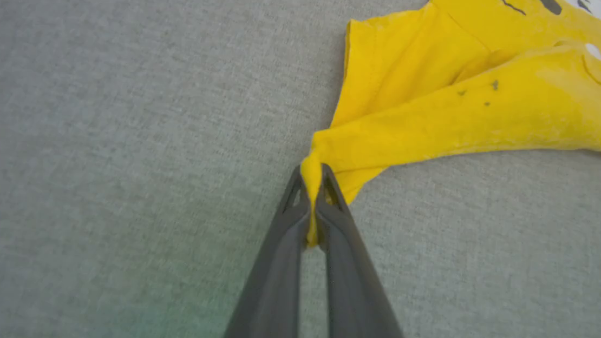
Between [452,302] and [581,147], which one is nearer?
[452,302]

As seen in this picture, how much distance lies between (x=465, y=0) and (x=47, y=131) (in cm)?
24.4

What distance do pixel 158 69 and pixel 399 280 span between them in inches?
5.53

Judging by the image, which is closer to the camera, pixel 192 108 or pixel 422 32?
pixel 192 108

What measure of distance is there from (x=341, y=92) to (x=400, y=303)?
0.097 meters

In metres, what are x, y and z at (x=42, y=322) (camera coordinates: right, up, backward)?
(-0.091, -0.055, -0.092)

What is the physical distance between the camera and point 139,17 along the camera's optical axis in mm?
121

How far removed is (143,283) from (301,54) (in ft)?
0.395

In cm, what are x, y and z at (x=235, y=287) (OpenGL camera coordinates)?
(-2.5, -4.5, -10.4)

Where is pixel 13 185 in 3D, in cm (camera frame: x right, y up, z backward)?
(-10.9, -0.6, -9.7)

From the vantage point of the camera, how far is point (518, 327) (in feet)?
0.387

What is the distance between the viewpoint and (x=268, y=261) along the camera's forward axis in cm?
6.6

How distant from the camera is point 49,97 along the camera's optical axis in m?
0.106

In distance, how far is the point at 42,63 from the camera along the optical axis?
0.108 m

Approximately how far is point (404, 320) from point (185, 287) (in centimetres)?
8.9

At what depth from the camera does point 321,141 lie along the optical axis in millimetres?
114

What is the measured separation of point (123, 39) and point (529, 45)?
24.1cm

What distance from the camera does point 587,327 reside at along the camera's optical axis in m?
0.125

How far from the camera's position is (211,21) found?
12.7cm

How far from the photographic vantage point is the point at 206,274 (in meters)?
0.103

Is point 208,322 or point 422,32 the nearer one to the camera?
point 208,322
